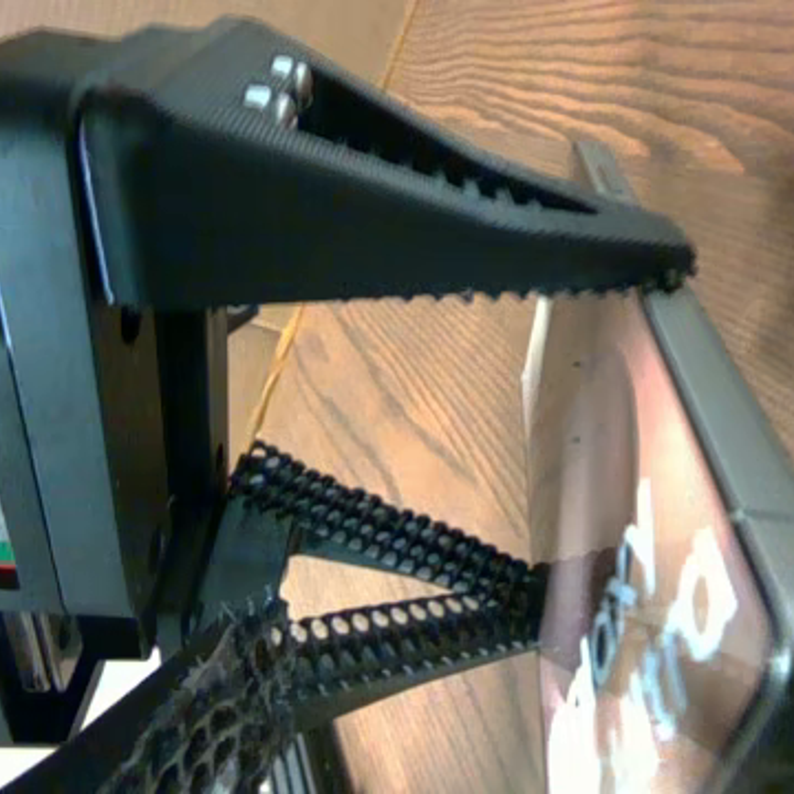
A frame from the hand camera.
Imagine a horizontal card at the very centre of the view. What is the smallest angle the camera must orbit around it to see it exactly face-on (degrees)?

66

